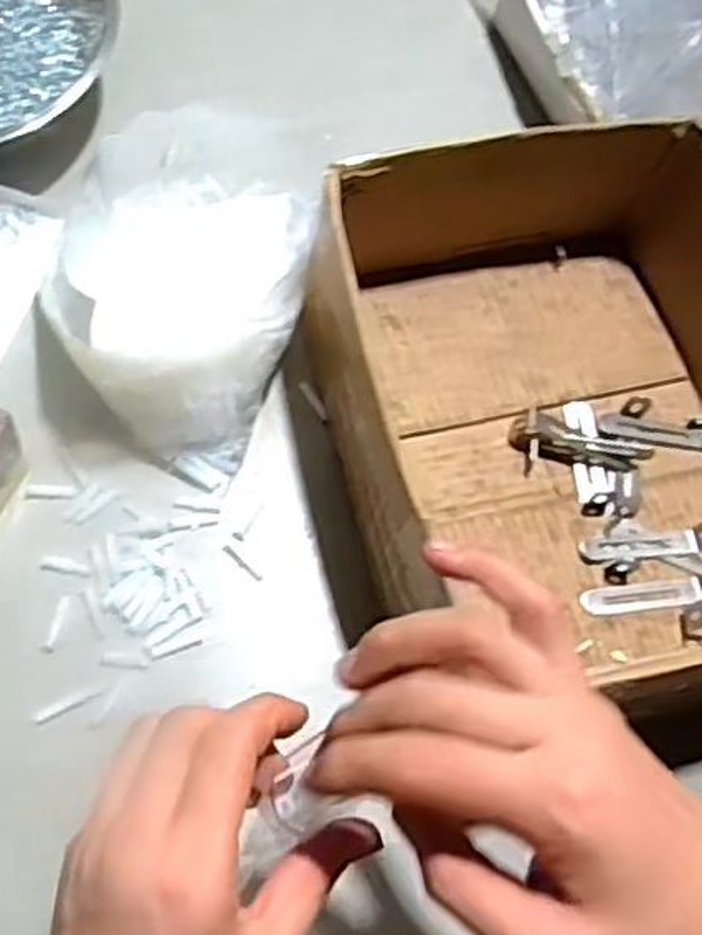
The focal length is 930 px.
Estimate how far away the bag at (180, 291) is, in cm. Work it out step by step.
Edges: (258, 117), (146, 452)
Actual size ≈ 22.0 cm
Apparent size = √((258 - 146)² + (452 - 117)²) = 353 px
Distance from the camera = focal length × actual size / apparent size = 930 × 22.0 / 353 = 58.0 cm
